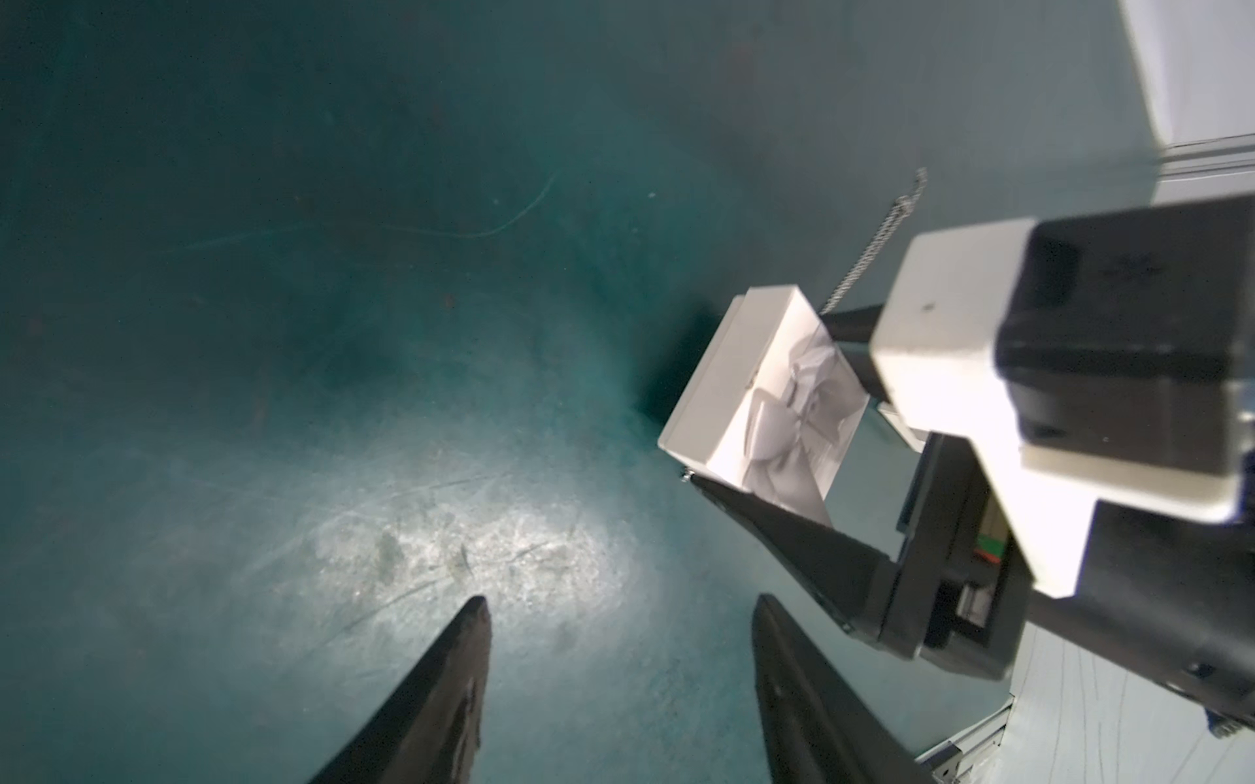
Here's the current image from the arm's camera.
> The smaller bow box at pixel <760, 428> — how wide is it in reality? I need it in centimeters. Return JSON.
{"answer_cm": 7.4}
